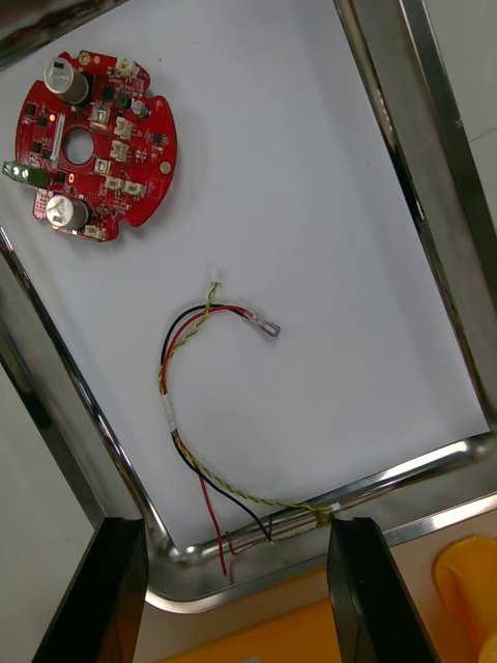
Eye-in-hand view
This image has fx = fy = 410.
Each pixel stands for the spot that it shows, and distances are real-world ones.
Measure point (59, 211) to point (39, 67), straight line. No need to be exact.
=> 3 inches
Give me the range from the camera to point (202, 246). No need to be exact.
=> 9 inches
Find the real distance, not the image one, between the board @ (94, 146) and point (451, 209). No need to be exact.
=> 7 inches
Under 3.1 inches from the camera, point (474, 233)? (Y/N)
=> N
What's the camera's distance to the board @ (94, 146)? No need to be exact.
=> 8 inches
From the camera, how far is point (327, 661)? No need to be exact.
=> 9 inches
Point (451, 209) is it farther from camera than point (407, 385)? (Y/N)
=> N
